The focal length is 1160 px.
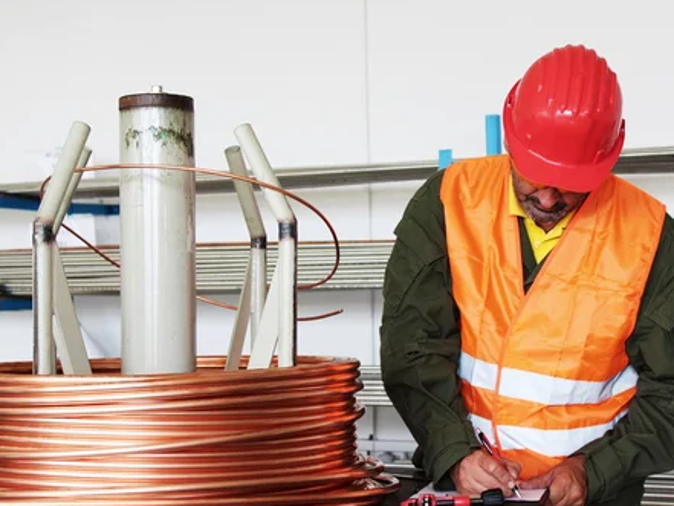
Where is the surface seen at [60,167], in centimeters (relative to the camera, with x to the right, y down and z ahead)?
(-39, -12, 164)

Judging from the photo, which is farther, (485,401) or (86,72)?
(86,72)

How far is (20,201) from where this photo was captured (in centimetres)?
444

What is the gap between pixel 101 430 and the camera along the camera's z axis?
1460mm

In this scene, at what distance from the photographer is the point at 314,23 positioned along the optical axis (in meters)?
4.51

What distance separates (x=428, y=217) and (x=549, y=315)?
283mm

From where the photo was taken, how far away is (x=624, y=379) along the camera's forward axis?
2.12 meters

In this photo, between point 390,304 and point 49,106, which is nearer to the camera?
point 390,304

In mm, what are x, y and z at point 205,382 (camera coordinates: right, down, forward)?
(-167, 165, 1478)

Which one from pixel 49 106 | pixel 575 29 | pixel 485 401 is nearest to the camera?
pixel 485 401

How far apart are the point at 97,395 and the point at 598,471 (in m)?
0.91

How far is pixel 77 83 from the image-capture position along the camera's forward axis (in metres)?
4.84

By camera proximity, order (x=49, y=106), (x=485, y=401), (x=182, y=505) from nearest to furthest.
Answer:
(x=182, y=505) → (x=485, y=401) → (x=49, y=106)

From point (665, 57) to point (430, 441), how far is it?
251cm

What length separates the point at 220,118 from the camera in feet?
15.1

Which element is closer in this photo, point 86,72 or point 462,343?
point 462,343

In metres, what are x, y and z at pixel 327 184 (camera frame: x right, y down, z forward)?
(-0.03, -0.25, 4.19)

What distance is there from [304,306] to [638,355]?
2545mm

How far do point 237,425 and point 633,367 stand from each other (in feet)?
2.95

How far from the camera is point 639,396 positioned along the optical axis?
204cm

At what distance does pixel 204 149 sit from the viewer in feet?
15.1

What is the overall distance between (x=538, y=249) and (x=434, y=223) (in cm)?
19

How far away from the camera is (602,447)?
1.99m
